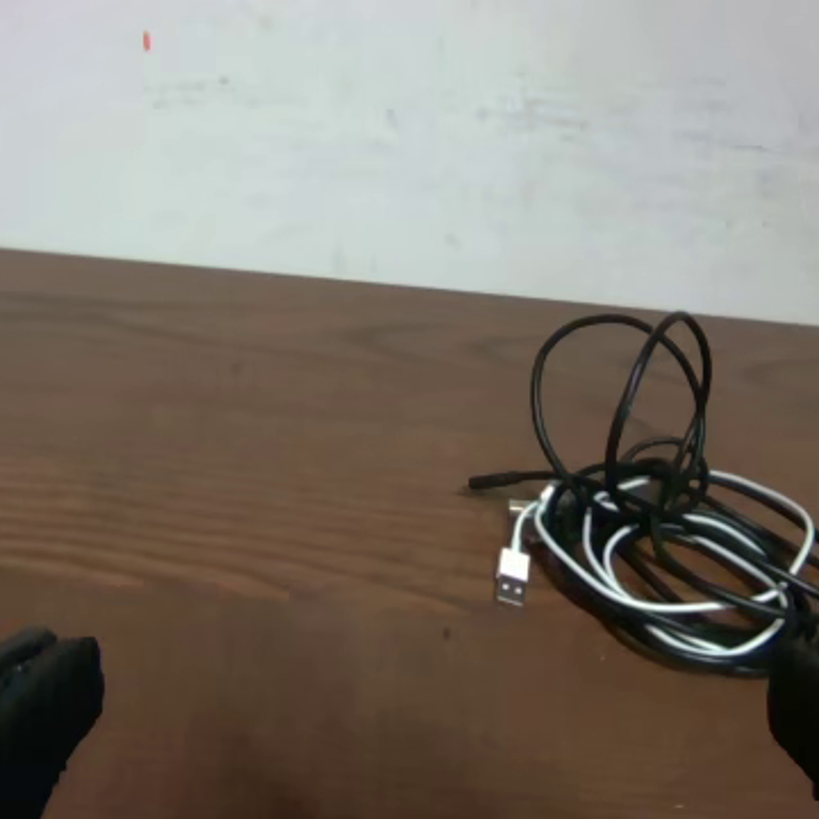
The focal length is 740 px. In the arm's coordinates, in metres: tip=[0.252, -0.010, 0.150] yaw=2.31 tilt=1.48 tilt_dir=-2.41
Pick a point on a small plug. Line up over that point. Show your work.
Small plug: at (513, 572)
Where the gripper would land: below the picture
Offset right in the picture ~ 0.050 m
Offset up in the picture ~ 0.179 m
Picture right, in the arm's axes = (cos(yaw), sin(yaw)) = (cos(2.31), sin(2.31)) = (-0.674, 0.739)
Picture up, in the arm's axes = (-sin(yaw), cos(yaw)) = (-0.739, -0.674)
Move = offset right * picture right + offset up * picture up = 0.050 * (-0.674, 0.739) + 0.179 * (-0.739, -0.674) = (-0.166, -0.084) m
Target = tip + move = (0.252, -0.010) + (-0.166, -0.084) = (0.086, -0.094) m
Distance to move = sqrt((-0.166)**2 + (-0.084)**2) = 0.186 m
Lined up before the move (within 0.02 m)? 0.186 >= 0.02, so no
